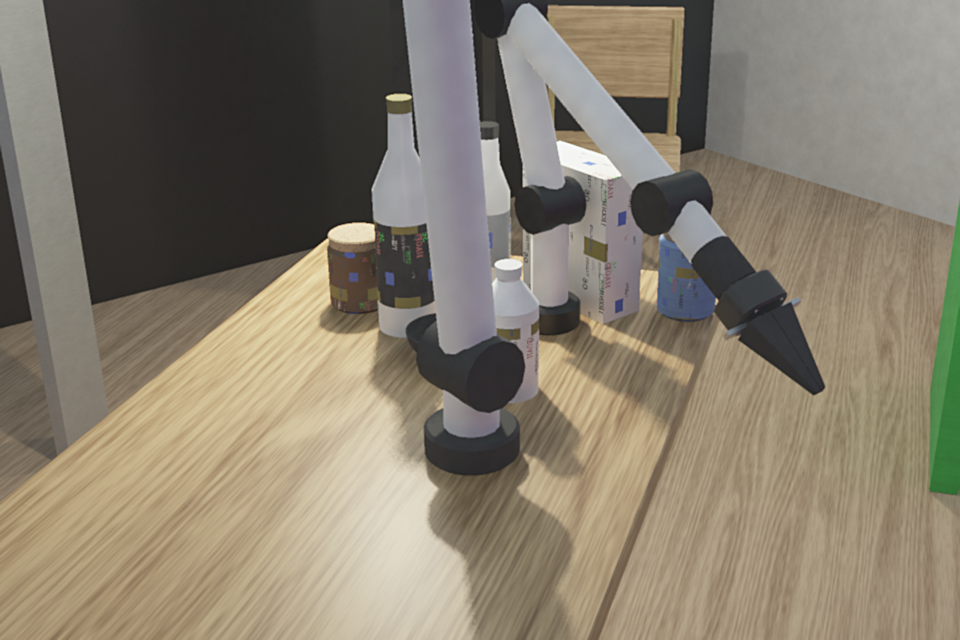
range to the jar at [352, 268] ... 5 ft.
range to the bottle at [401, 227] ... 5 ft.
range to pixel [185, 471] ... 4 ft.
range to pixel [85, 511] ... 4 ft.
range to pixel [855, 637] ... 8 ft.
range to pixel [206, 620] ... 3 ft.
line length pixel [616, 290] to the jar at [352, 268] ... 1 ft.
